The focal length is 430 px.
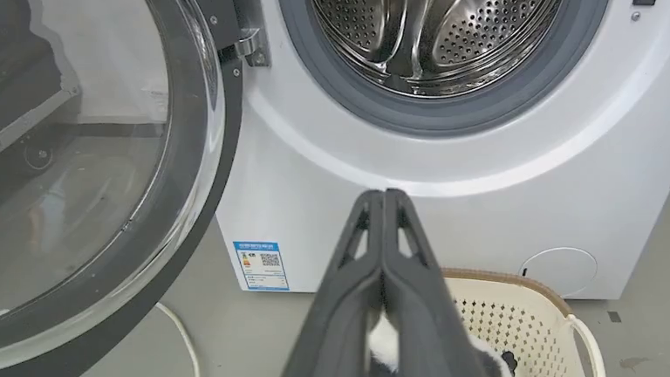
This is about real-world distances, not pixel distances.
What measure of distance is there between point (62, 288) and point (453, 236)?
1.428ft

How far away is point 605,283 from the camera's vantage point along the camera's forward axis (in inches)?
23.53

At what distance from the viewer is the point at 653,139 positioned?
443 millimetres

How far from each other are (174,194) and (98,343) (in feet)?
0.485

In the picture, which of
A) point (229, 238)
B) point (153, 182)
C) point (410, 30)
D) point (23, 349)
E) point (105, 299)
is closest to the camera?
point (23, 349)

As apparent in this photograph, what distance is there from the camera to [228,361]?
0.659 m

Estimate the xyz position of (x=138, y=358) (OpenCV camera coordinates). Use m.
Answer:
(-0.294, 0.257, 0.689)

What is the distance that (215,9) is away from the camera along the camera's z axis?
41.2cm

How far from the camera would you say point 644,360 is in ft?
1.853

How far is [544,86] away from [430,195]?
0.630 feet

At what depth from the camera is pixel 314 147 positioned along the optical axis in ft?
1.807

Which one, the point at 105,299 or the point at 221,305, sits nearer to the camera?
the point at 105,299

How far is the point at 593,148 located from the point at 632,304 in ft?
1.144

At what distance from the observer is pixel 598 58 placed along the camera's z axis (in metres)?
0.424

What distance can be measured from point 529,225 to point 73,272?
0.500 m

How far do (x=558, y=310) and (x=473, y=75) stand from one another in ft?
0.983

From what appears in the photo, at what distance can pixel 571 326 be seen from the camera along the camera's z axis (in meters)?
0.462

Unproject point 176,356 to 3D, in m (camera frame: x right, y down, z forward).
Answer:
(-0.236, 0.253, 0.682)

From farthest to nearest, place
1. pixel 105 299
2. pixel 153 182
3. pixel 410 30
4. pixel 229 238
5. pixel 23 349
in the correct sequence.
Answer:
1. pixel 229 238
2. pixel 410 30
3. pixel 153 182
4. pixel 105 299
5. pixel 23 349

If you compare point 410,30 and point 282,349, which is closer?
point 410,30

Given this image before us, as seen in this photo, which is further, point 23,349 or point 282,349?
point 282,349

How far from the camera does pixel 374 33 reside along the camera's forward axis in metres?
0.474

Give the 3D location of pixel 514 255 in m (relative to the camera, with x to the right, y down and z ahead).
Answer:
(0.255, 0.097, 0.585)
